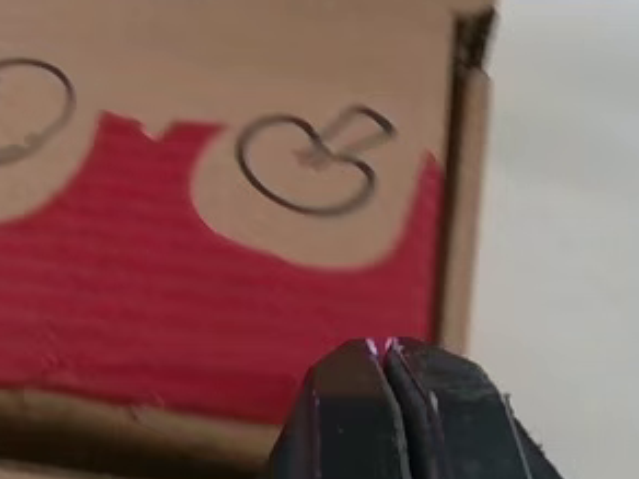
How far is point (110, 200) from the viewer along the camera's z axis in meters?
0.124

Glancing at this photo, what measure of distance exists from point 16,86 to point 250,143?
0.039 meters

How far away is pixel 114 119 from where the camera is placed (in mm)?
133

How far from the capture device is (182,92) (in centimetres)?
13.7

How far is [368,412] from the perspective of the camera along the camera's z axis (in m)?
0.074

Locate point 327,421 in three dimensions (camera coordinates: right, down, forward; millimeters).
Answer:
(1, 15, 72)

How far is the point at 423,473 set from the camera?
0.068 meters

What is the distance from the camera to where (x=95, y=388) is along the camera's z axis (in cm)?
11.0

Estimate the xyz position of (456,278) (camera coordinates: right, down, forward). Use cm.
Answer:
(2.0, 0.6, 13.0)

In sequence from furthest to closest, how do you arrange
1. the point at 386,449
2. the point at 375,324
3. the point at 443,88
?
the point at 443,88
the point at 375,324
the point at 386,449

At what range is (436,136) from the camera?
0.134 metres

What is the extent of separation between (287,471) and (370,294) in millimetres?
52

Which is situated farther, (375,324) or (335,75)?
(335,75)

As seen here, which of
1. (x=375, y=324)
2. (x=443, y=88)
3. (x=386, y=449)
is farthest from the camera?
(x=443, y=88)

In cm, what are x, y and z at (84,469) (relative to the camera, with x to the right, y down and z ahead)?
(-3.4, 3.3, 12.1)

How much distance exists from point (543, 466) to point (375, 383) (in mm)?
18

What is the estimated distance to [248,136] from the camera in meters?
0.132

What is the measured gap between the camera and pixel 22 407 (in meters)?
0.112

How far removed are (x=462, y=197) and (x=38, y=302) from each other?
6.6cm

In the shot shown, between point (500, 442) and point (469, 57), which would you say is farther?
point (469, 57)

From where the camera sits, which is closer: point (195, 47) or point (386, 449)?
point (386, 449)
